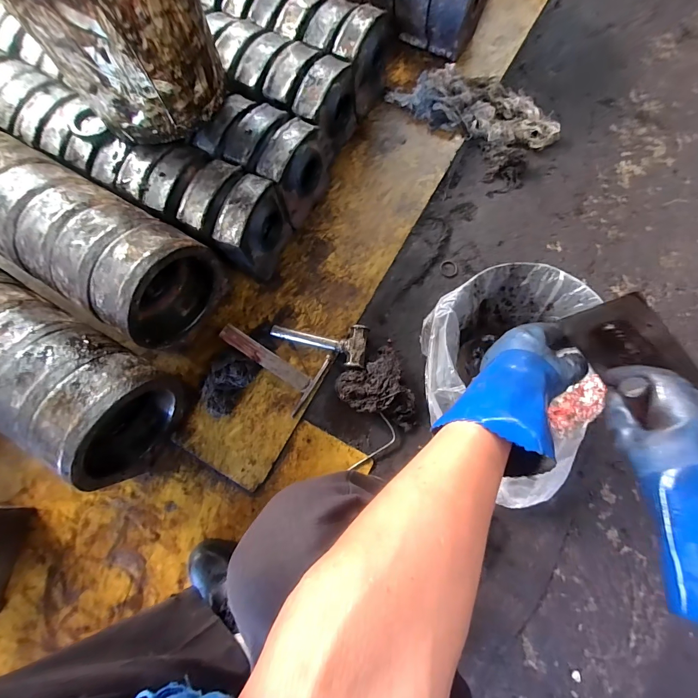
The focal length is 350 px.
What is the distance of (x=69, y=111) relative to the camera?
712 mm

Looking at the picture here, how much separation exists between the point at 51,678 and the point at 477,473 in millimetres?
486

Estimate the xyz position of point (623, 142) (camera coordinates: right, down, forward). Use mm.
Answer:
(692, -519, 883)

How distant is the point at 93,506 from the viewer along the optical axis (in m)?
0.669

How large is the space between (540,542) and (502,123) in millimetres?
926

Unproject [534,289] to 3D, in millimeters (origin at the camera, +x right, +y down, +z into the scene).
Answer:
(332, -106, 628)

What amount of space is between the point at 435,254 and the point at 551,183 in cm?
35.2

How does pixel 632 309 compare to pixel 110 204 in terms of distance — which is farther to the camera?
pixel 110 204

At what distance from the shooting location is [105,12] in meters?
0.481

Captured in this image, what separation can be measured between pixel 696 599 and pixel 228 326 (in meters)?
0.740

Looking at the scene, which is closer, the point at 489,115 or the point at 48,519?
the point at 48,519

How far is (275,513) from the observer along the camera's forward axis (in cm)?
26.6

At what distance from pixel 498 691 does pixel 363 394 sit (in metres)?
0.558

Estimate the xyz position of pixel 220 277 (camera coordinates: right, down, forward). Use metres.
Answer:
(-0.279, -0.154, 0.760)

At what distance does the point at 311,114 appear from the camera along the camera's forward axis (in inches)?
28.59

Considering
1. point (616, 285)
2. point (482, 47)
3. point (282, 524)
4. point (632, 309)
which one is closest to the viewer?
point (282, 524)

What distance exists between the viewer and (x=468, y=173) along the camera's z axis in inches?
34.23

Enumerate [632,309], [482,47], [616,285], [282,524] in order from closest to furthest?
1. [282,524]
2. [632,309]
3. [616,285]
4. [482,47]

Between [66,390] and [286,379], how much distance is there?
36.4cm

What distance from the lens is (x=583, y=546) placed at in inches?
26.11

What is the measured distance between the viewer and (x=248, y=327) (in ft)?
2.570

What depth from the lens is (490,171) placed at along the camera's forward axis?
0.856m

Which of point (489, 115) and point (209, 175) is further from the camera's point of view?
point (489, 115)
